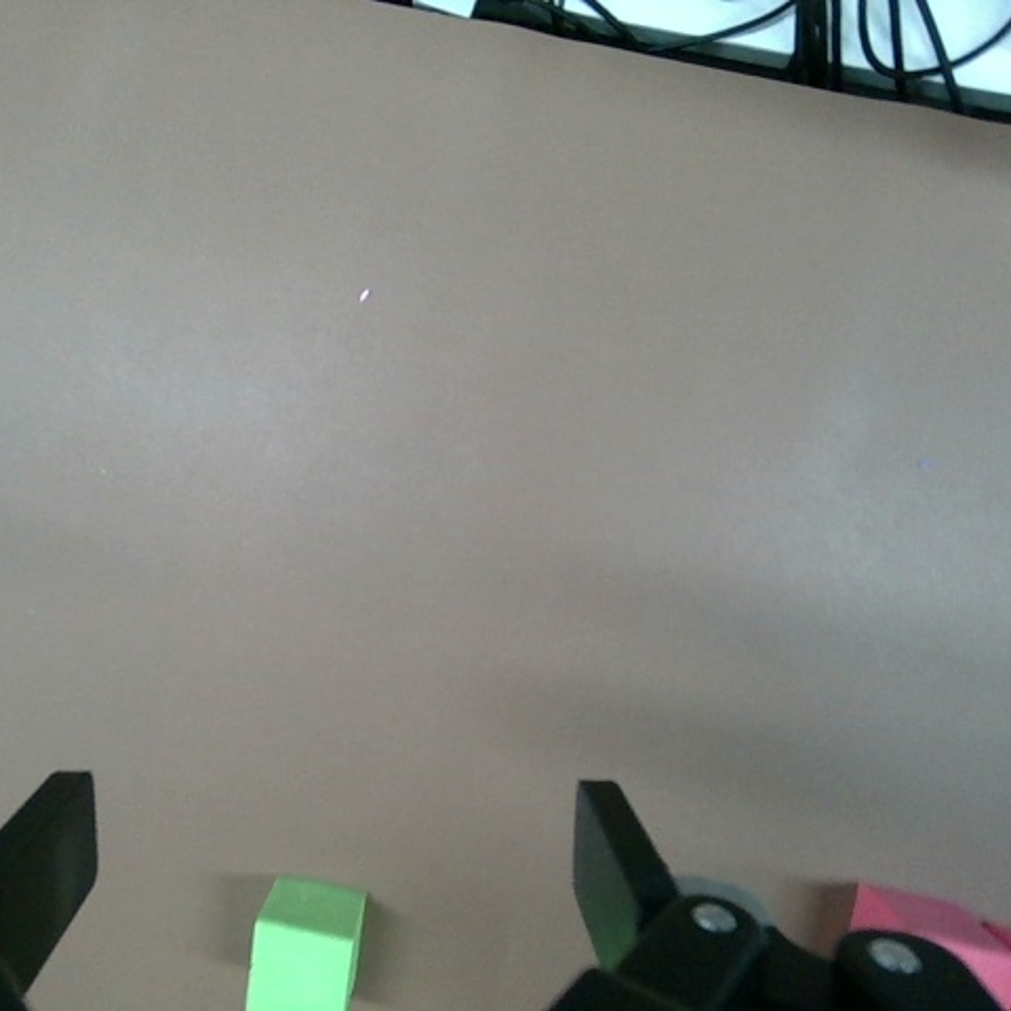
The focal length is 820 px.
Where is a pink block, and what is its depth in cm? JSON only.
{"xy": [940, 921], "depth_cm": 47.9}
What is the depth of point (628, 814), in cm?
13.7
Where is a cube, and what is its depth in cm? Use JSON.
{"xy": [308, 927], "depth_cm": 48.5}
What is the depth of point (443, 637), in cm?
52.4
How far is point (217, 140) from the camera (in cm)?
52.5
